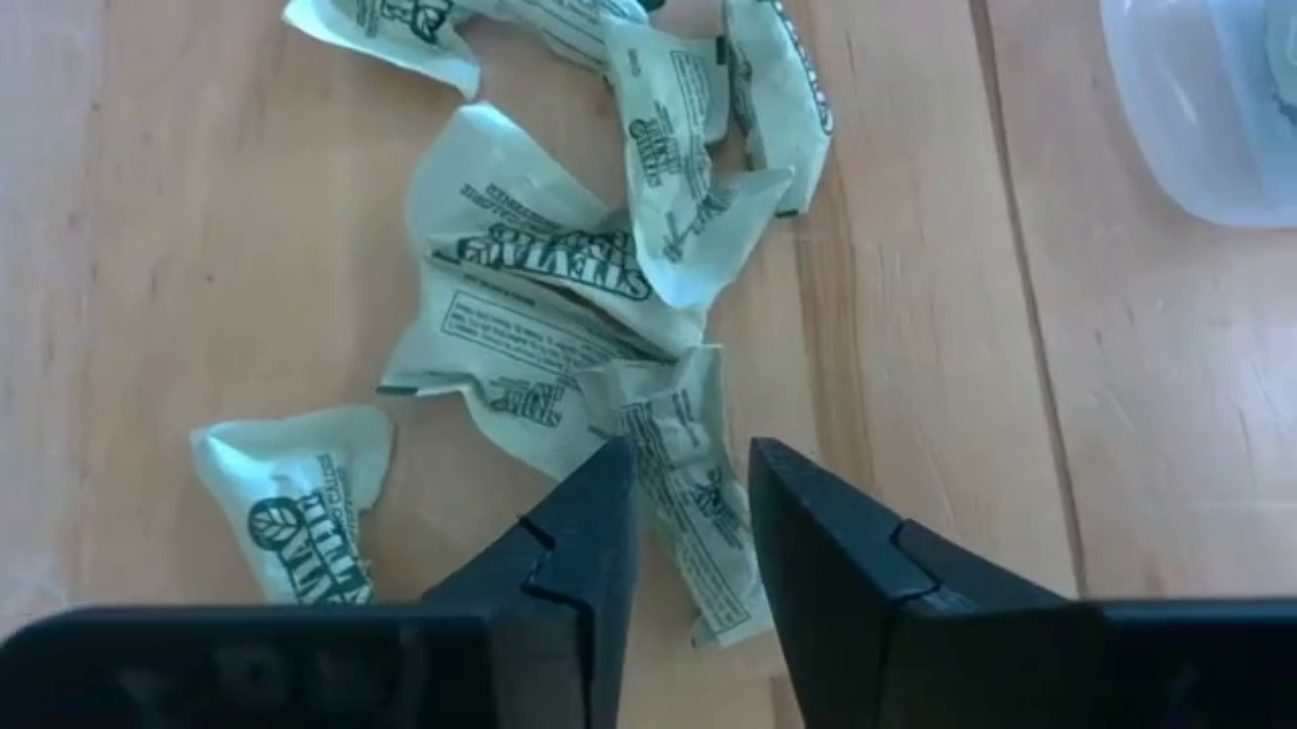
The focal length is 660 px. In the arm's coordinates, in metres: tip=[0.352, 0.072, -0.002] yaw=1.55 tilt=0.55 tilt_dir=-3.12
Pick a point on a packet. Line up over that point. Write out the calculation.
Packet: at (290, 472)
Where the gripper would land: (706, 473)
Gap right in the picture ≈ -0.068 m
Gap up in the picture ≈ 0.000 m
Picture right, in the arm's axes = (cos(yaw), sin(yaw)) = (cos(1.55), sin(1.55)) = (0.021, 1.000)
Picture up, in the arm's axes = (-sin(yaw), cos(yaw)) = (-1.000, 0.021)
Move = gap right × picture right + gap up × picture up = -0.068 × (0.021, 1.000) + 0.000 × (-1.000, 0.021) = (-0.001, -0.068) m
New position = tip + move = (0.352, 0.072) + (-0.001, -0.068) = (0.351, 0.004) m
Length of the move = √((-0.001)² + (-0.068)²) = 0.068 m
Already lined up (within 0.02 m)? 0.068 ≥ 0.02, so no
